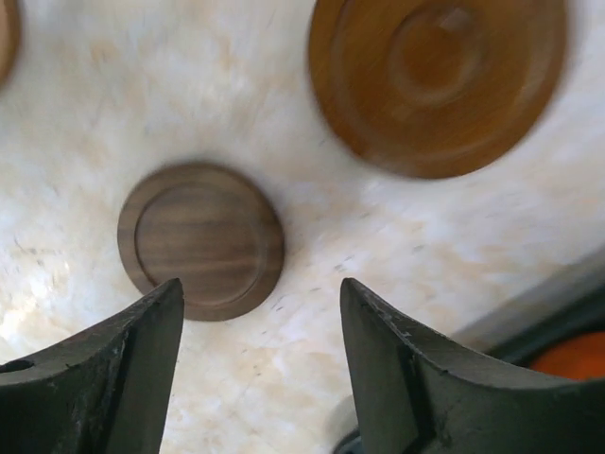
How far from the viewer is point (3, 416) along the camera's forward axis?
0.148 ft

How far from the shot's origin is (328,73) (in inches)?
7.12

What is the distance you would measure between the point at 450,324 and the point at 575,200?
0.285ft

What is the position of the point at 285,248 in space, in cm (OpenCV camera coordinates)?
(-1.0, 1.1, 21.6)

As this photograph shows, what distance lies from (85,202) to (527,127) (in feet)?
0.72

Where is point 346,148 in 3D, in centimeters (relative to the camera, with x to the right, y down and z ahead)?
(2.0, -3.6, 19.0)

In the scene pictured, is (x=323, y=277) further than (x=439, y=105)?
Yes

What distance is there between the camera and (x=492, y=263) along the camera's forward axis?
0.710ft

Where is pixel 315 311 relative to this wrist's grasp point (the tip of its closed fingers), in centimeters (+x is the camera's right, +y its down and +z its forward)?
(2.2, 2.6, 8.1)

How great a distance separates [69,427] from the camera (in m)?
0.06

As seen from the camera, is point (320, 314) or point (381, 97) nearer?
point (381, 97)

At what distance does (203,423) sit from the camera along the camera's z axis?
25.9 centimetres

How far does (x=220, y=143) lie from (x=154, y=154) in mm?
35

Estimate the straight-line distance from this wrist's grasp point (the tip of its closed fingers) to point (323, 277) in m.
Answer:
0.08

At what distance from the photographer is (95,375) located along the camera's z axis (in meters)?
0.07

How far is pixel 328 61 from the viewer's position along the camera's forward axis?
0.18 meters

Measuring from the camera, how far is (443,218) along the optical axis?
20.9 centimetres

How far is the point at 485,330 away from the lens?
9.04 inches

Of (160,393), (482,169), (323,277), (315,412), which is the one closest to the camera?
(160,393)

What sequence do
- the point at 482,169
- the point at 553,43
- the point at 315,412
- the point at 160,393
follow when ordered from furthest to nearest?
the point at 315,412, the point at 482,169, the point at 553,43, the point at 160,393

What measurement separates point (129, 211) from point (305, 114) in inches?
4.04

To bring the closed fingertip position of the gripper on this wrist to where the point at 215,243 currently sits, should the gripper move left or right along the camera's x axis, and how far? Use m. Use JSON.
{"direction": "left", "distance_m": 0.031}

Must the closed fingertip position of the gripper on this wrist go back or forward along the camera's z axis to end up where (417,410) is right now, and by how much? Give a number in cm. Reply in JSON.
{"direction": "back", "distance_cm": 7.2}

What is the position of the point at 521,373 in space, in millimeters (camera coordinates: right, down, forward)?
(38, 25, 73)

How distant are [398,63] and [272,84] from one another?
0.06 m

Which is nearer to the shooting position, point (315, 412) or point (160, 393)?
point (160, 393)

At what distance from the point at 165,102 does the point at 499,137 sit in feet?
0.51
